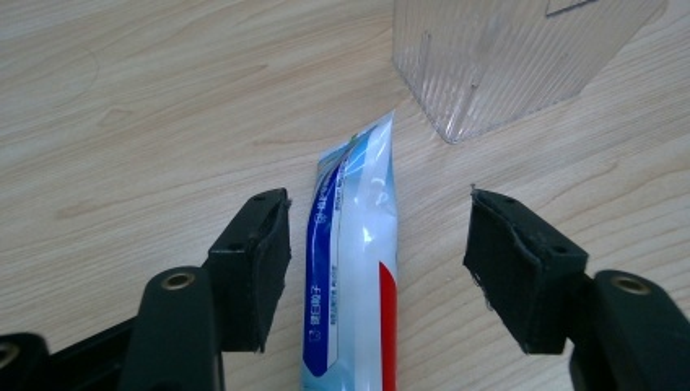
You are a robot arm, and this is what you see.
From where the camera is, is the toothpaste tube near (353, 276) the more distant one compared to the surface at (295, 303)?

No

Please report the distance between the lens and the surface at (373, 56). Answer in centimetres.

Depth: 24 centimetres.

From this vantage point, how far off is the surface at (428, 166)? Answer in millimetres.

Roughly 205 millimetres from the viewpoint.

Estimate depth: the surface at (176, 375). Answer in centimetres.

Somewhere near 5 centimetres.

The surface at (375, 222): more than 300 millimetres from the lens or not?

No

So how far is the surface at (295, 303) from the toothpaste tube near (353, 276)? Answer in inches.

2 inches or so.

